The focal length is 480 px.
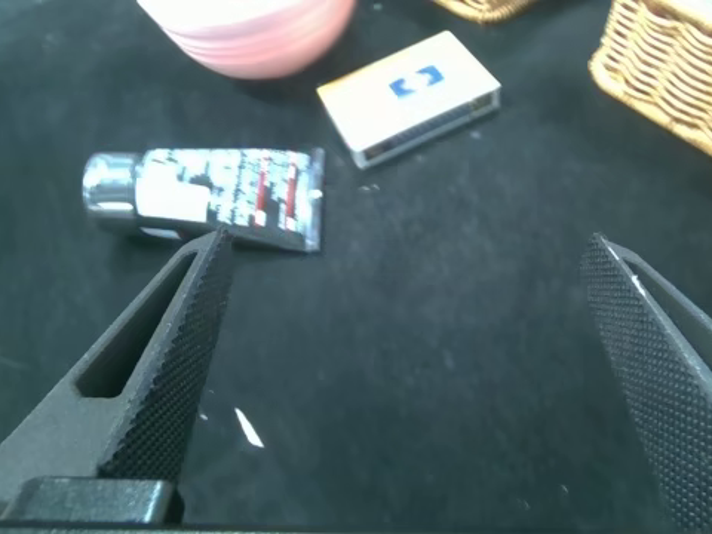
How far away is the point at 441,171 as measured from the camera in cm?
28.1

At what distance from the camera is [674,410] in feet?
0.28

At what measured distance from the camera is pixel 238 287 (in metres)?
0.27

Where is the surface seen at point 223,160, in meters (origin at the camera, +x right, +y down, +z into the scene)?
(-0.077, -0.062, 0.283)

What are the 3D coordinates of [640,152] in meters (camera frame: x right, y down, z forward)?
(0.157, -0.064, 0.261)

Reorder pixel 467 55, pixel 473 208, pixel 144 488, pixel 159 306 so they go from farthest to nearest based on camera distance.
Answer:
pixel 467 55
pixel 473 208
pixel 159 306
pixel 144 488

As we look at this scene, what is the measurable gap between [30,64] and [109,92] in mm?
103

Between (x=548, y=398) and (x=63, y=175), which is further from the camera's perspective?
(x=63, y=175)

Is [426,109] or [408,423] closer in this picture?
[408,423]

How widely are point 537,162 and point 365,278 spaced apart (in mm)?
119

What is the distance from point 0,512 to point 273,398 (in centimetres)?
17.1

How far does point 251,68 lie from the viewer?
308 millimetres

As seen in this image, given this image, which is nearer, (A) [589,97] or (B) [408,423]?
(B) [408,423]

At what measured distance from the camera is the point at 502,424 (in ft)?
0.68

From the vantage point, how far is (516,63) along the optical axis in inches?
12.31

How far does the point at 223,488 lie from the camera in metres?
0.22

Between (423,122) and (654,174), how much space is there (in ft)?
0.42

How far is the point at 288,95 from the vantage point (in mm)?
338

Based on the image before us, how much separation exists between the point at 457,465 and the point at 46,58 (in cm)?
45.9

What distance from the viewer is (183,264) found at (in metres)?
0.11

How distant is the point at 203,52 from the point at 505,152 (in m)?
0.19

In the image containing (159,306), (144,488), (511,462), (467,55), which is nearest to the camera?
(144,488)

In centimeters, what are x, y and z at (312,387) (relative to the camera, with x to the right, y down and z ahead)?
(-2.1, 5.8, 23.3)
